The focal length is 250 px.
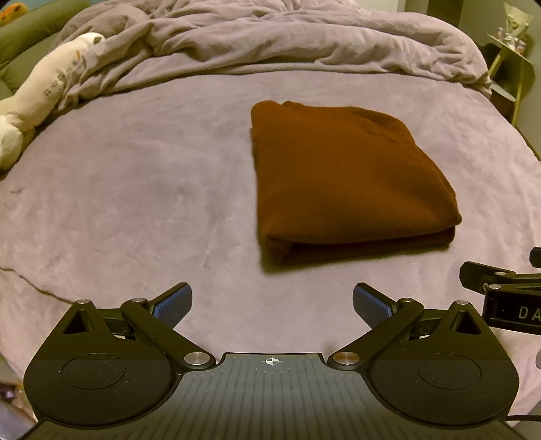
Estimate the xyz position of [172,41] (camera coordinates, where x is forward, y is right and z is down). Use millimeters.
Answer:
(511, -266, -490)

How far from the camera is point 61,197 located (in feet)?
1.064

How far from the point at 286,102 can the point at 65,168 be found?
0.445m

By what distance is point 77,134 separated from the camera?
44.0cm

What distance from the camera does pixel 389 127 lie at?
1.076ft

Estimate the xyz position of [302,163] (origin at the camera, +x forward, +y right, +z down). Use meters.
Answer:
(0.251, 0.031, -0.061)

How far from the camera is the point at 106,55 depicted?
0.471m

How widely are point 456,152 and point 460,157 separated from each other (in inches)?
0.54

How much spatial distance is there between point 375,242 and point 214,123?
0.324 m

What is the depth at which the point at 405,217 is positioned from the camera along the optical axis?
0.724 feet

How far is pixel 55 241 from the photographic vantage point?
0.885ft

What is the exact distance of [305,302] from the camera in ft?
0.732

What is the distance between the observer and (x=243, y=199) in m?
0.295

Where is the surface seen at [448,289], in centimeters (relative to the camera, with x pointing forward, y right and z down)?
(21.5, 18.8, 7.0)

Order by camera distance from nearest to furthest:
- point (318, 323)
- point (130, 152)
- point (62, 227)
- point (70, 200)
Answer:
point (318, 323) → point (62, 227) → point (70, 200) → point (130, 152)

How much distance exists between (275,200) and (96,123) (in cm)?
52.4

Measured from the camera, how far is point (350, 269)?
0.238m

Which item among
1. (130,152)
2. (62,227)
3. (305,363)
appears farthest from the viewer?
(130,152)

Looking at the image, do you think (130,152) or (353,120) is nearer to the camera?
(353,120)

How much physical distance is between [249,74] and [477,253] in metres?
0.571

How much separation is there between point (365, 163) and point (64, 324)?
27.6cm

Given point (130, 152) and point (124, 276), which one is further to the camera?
point (130, 152)

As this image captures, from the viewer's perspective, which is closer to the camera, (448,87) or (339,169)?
(339,169)
